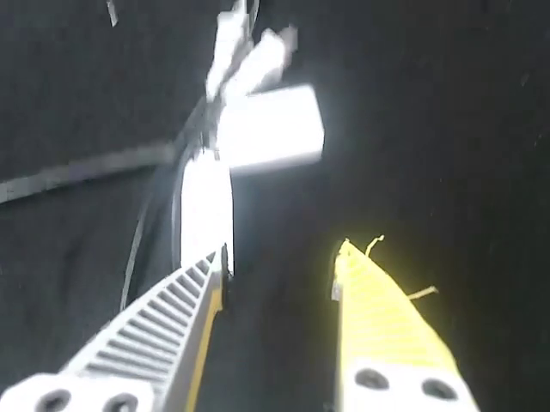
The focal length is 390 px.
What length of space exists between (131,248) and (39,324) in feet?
0.168

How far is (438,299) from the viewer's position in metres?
0.185

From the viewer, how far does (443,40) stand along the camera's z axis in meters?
0.228

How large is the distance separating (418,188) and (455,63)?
0.082m

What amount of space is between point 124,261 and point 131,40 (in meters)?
0.123

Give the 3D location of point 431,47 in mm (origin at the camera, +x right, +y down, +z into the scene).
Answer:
(96, -88, 226)

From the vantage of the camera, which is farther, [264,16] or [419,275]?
[264,16]

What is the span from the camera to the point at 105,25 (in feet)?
0.724

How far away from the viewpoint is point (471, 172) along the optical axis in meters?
0.203

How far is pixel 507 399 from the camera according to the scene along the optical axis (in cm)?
17.5

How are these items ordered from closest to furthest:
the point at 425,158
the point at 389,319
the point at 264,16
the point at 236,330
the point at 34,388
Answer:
the point at 34,388 → the point at 389,319 → the point at 236,330 → the point at 425,158 → the point at 264,16

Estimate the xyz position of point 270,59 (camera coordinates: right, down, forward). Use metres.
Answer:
(0.003, -0.075, 0.209)

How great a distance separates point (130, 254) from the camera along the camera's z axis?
0.606 feet

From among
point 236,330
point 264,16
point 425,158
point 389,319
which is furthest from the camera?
point 264,16

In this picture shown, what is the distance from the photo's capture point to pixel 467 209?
0.648 feet

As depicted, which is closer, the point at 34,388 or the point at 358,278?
the point at 34,388

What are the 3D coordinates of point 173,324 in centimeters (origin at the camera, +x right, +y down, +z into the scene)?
(-2.2, 2.9, 9.2)

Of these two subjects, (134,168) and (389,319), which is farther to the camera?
(134,168)

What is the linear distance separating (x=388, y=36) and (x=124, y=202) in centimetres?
17.4

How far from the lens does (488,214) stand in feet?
0.647

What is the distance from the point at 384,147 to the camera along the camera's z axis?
0.673 ft

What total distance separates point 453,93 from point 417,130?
0.033 m

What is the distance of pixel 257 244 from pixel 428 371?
0.118 meters
